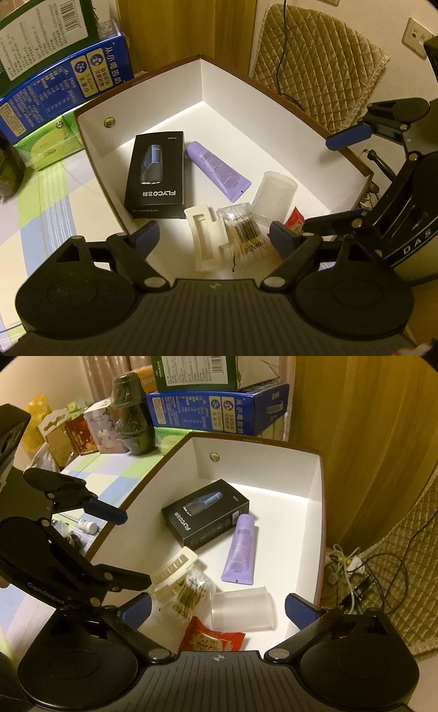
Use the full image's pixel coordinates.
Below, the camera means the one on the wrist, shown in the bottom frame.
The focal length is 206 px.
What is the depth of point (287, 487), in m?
0.380
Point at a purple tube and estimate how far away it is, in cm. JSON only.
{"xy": [242, 553], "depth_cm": 30.7}
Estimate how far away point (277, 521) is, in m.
0.358
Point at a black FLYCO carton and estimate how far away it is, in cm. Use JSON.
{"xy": [205, 512], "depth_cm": 32.1}
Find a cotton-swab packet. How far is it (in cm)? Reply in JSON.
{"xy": [191, 591], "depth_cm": 25.6}
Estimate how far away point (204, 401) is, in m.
0.331
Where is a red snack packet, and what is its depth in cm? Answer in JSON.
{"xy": [212, 639], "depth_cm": 22.5}
